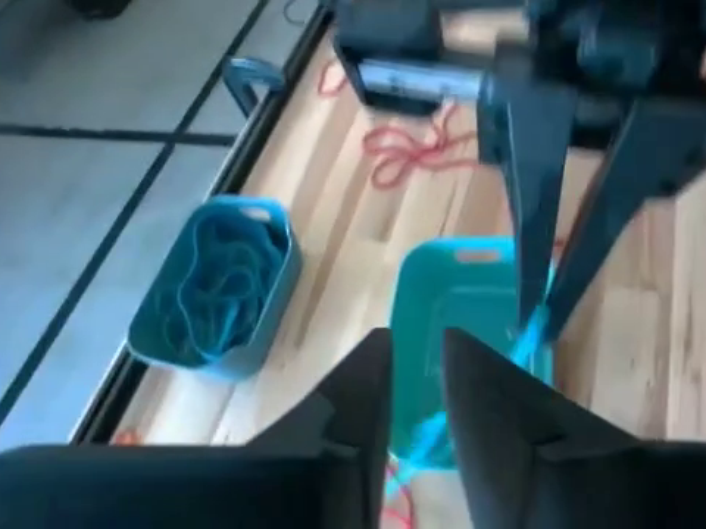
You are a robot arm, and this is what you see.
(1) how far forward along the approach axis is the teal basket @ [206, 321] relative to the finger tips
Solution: 10.5 in
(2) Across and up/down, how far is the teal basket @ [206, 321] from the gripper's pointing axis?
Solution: left: 6.2 in; down: 4.9 in
